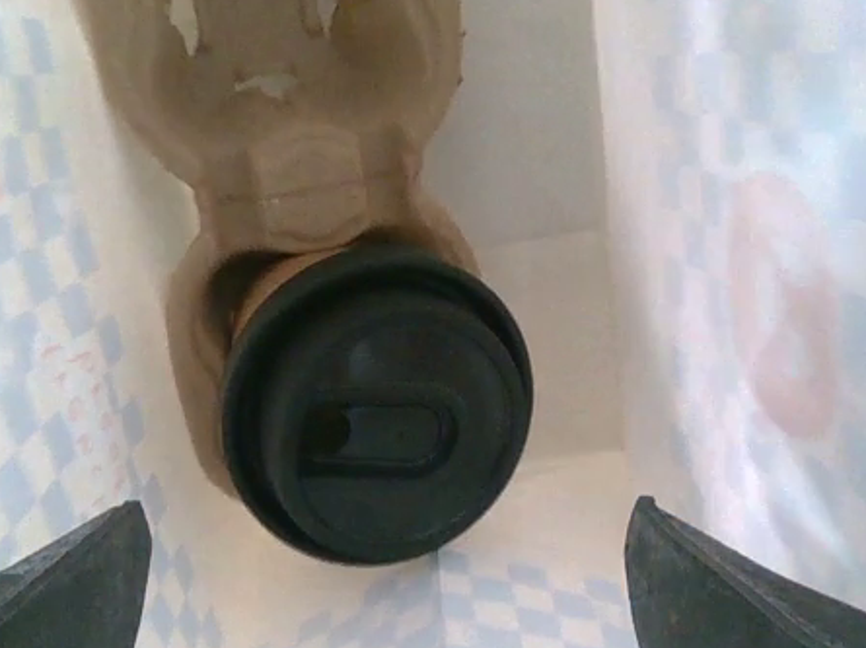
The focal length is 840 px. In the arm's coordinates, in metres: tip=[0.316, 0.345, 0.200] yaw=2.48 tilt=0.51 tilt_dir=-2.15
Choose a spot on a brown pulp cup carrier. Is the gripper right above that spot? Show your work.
Brown pulp cup carrier: pixel (281, 59)
Where the gripper would land: (399, 385)
Offset right in the image ~ -0.041 m
Offset up in the image ~ 0.081 m
Image right, in the arm's axes = (cos(yaw), sin(yaw)) = (cos(2.48), sin(2.48)) = (-0.789, 0.614)
Image up, in the arm's axes = (-sin(yaw), cos(yaw)) = (-0.614, -0.789)
Move = offset right * image right + offset up * image up = -0.041 * (-0.789, 0.614) + 0.081 * (-0.614, -0.789) = (-0.017, -0.089) m
Target = tip + move = (0.316, 0.345) + (-0.017, -0.089) = (0.299, 0.256) m
Distance to move = sqrt((-0.017)**2 + (-0.089)**2) = 0.091 m
Lined up (within 0.02 m)? 0.091 >= 0.02, so no
